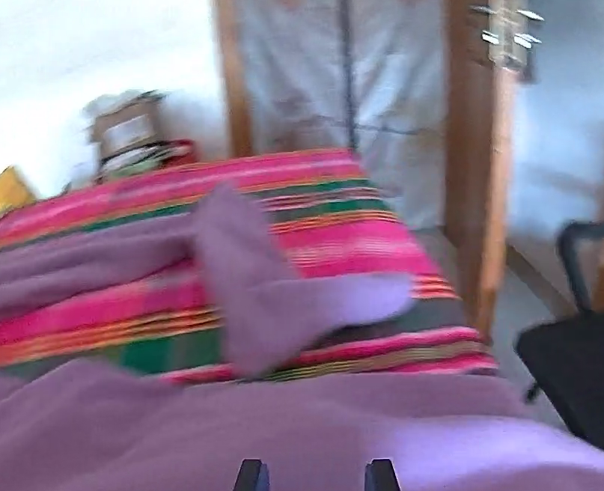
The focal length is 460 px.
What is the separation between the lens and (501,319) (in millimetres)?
1397

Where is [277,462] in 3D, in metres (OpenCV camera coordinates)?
(-0.011, 0.086, 0.170)

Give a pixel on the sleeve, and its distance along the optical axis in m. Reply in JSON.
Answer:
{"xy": [264, 288], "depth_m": 0.276}

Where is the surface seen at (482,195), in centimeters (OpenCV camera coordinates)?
(43.1, -13.5, 106.4)

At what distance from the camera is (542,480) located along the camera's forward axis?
0.160 meters

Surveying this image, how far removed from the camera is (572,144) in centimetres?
121.8

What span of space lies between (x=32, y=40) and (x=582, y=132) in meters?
1.744

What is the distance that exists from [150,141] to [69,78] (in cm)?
40.4

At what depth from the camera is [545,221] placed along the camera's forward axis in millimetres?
1435

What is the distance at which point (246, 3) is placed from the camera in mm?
1570

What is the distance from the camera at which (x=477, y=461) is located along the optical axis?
0.557ft

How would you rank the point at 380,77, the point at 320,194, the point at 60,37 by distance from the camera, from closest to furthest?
the point at 320,194 → the point at 60,37 → the point at 380,77

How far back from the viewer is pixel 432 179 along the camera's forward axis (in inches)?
76.75

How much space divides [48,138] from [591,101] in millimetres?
1703

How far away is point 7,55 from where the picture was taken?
4.179 feet

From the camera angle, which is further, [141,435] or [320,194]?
[320,194]

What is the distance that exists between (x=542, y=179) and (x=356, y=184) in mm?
1176

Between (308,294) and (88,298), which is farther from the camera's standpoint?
(88,298)
